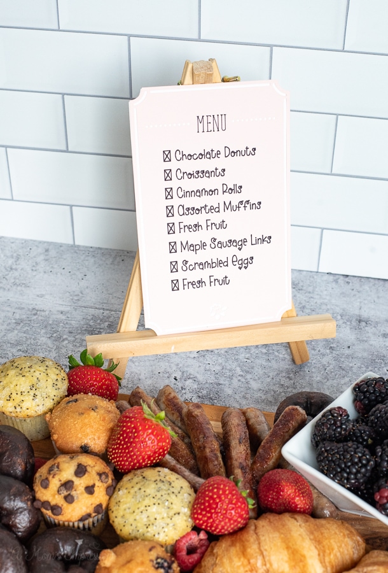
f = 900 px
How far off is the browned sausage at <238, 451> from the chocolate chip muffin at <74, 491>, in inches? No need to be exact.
5 in.

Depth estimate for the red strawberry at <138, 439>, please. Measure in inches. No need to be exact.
22 in.

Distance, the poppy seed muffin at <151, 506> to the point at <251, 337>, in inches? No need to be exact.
12 in.

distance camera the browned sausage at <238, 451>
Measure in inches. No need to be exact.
23 in.

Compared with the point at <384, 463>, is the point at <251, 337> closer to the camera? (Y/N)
N.

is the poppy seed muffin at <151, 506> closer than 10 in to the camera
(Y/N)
N.

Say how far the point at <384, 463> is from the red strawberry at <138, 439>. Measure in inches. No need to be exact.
6 in.

